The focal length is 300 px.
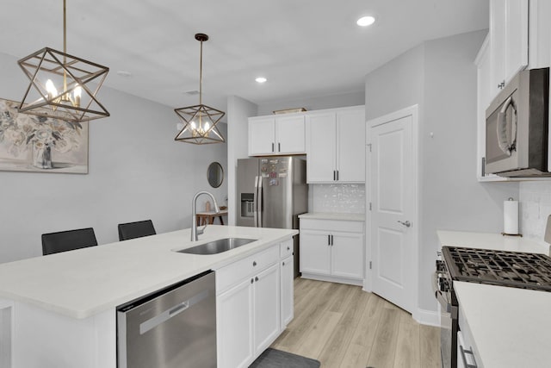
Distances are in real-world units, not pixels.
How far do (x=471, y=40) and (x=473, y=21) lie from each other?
0.21 m

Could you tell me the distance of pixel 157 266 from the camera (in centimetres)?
156

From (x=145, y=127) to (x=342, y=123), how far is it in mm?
3021

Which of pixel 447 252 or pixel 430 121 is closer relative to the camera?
pixel 447 252

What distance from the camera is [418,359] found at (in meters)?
2.22

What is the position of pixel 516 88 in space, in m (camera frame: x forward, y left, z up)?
(1.06, -0.86, 0.34)

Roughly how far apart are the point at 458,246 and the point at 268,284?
1.35 meters

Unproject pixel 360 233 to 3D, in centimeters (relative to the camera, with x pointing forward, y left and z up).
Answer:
(384, -109, -64)

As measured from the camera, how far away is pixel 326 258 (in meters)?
4.04

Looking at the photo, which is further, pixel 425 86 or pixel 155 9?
pixel 425 86

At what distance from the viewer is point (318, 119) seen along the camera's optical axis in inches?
169

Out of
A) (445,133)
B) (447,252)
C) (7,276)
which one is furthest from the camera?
(445,133)

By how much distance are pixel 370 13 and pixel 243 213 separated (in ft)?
9.99

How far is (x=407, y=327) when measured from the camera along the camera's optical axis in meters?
2.73

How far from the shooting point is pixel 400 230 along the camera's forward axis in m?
3.09

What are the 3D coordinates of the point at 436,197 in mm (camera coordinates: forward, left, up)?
(2770, -1498, -128)

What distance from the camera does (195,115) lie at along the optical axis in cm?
256

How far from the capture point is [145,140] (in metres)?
4.69

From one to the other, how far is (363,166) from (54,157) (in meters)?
3.79

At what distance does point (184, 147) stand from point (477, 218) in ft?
15.0

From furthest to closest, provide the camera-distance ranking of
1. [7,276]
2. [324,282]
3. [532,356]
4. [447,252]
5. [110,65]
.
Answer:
[324,282] → [110,65] → [447,252] → [7,276] → [532,356]

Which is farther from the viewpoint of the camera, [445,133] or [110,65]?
[110,65]

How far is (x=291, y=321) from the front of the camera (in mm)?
2791
